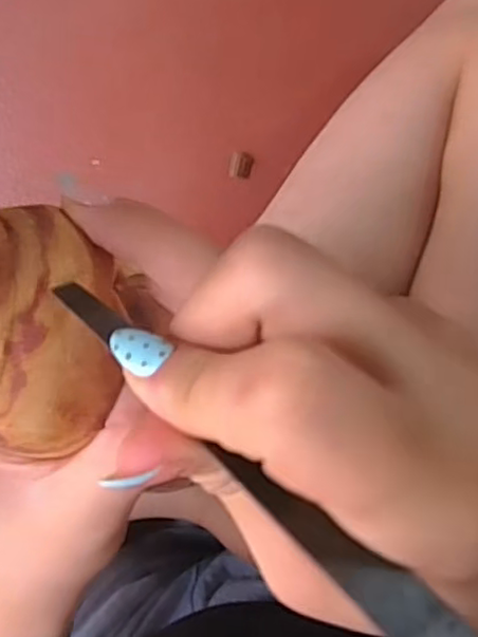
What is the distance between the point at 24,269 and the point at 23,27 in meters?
0.359

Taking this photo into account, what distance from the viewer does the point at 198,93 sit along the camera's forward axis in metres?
0.452

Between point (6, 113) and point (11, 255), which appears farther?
point (6, 113)

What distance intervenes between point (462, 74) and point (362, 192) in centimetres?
7.2

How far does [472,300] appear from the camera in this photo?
337 millimetres

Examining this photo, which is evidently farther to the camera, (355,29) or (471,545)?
(355,29)

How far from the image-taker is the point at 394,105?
0.354m

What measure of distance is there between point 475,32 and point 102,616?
36.0cm

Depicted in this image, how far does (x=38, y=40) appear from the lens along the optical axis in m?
0.445

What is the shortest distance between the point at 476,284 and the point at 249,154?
18.6cm

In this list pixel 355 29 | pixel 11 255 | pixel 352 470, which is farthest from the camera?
pixel 355 29

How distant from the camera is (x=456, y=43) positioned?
345 millimetres

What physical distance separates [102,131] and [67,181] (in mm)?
41

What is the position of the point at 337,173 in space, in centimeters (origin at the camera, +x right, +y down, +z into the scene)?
(5.0, -7.6, 36.3)

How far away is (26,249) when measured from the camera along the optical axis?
148 mm

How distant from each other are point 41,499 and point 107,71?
1.116 feet

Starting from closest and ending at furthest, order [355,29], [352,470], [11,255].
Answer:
[352,470], [11,255], [355,29]

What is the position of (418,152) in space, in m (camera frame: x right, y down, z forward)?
(0.088, -0.084, 0.351)

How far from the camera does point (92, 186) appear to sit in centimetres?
45.2

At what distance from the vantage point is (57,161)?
1.483 feet

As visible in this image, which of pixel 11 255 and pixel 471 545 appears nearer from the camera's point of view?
pixel 471 545

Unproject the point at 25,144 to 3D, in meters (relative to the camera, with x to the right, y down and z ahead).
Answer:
(-0.146, -0.119, 0.450)

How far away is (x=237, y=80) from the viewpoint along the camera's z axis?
0.451 metres
